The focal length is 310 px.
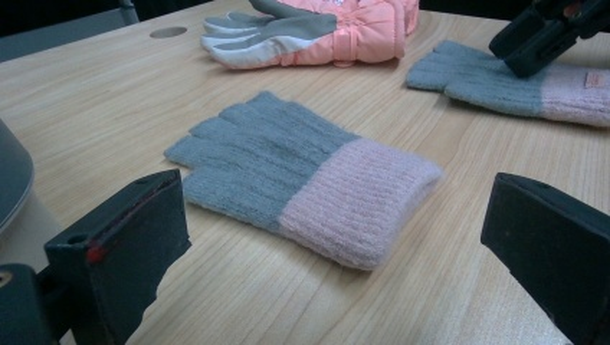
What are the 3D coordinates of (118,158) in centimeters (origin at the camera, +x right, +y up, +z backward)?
(-12.5, 0.9, -21.0)

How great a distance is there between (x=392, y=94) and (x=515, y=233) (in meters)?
0.201

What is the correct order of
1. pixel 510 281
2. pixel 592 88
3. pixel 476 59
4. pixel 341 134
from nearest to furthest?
pixel 510 281
pixel 341 134
pixel 592 88
pixel 476 59

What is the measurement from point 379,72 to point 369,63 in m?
0.022

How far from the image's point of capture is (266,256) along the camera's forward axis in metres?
0.146

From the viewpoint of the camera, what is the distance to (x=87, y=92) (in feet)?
0.956

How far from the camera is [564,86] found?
230mm

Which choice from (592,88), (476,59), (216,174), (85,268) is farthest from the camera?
(476,59)

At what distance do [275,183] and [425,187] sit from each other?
7.6cm

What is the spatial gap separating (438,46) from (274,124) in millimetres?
206

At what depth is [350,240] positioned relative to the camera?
13.5 cm

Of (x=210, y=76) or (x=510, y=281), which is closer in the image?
(x=510, y=281)

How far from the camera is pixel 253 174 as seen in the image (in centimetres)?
17.7

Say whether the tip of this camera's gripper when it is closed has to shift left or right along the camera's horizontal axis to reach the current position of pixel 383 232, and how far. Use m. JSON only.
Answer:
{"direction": "right", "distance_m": 0.023}

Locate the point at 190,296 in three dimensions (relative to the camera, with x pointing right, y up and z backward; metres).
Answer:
(-0.048, -0.053, -0.132)

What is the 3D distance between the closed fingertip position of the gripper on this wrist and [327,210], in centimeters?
3.6

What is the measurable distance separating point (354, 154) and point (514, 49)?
0.658 feet

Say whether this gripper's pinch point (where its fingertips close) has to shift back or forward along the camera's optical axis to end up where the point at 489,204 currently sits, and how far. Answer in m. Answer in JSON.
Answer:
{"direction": "back", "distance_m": 0.026}

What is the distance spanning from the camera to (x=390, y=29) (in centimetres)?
27.2

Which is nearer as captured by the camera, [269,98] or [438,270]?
[438,270]

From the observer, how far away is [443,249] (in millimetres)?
145

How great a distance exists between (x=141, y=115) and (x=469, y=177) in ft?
0.804

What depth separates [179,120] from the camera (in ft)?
0.803

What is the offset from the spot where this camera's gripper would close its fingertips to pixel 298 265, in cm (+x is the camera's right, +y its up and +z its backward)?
(-1.3, -3.6, -2.9)

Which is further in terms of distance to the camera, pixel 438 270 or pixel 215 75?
pixel 215 75

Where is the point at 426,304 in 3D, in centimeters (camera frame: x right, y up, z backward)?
(5.0, -5.4, -12.6)

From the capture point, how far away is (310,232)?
0.145 m
